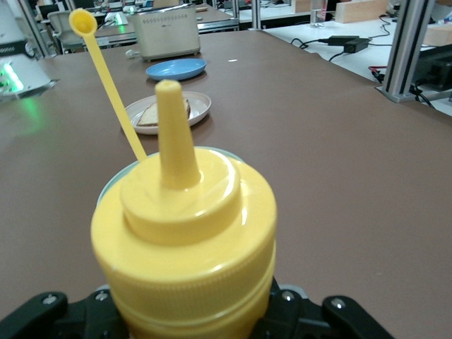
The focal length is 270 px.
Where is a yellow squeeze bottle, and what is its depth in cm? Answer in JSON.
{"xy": [182, 229], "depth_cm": 7.2}
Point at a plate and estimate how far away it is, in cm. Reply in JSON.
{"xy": [179, 67], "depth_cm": 92.6}
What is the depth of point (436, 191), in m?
0.335
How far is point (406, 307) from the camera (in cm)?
22.6
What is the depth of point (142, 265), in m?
0.070
